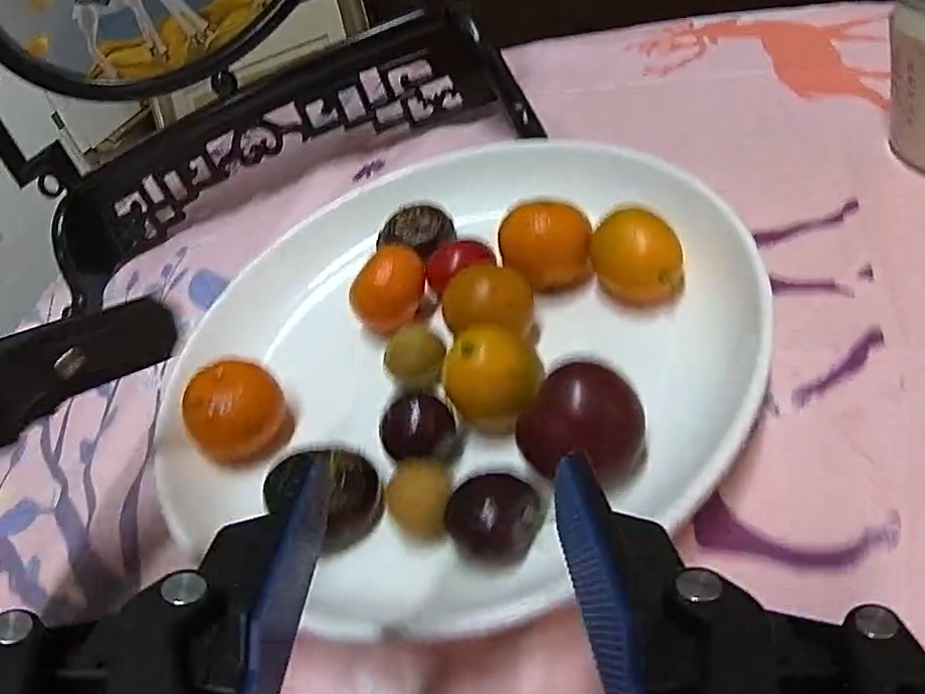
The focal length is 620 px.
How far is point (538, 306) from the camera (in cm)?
26.6
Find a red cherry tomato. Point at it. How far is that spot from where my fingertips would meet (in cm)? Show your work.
Where the fingertips would meet: pixel (450, 483), depth ~ 12.9 cm
Red cherry tomato: pixel (450, 257), depth ~ 26.8 cm
Forward = object depth - fingertip depth = 26.8 - 12.9 = 13.9 cm
Right of the fingertips ~ 0.1 cm
Down from the fingertips ~ -6.0 cm
Straight-line distance = sqrt(forward**2 + right**2 + down**2) = sqrt(13.9**2 + 0.1**2 + (-6.0)**2) = 15.1 cm
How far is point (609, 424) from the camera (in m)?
0.174
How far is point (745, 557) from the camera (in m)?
0.161
